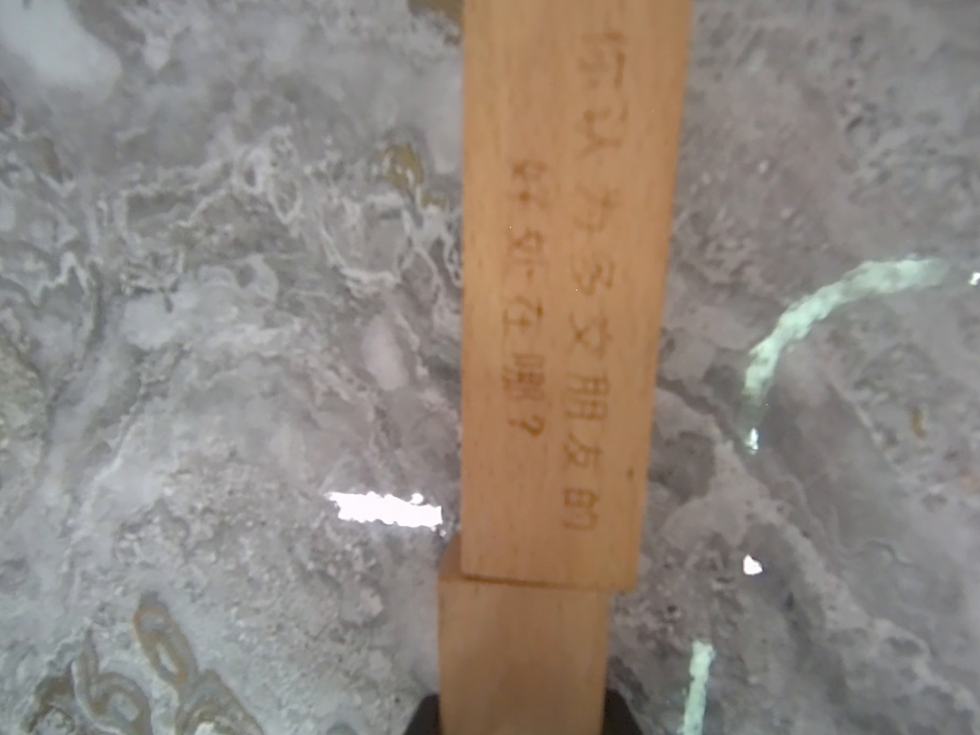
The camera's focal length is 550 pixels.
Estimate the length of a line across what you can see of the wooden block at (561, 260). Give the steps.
Real span ≈ 2.4 cm
Endpoints: (463, 257), (666, 265)
Span in the image = √((666 − 463)² + (265 − 257)²) = 203 px
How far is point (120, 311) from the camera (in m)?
0.090
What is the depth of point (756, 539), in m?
0.085
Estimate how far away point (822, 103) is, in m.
0.069
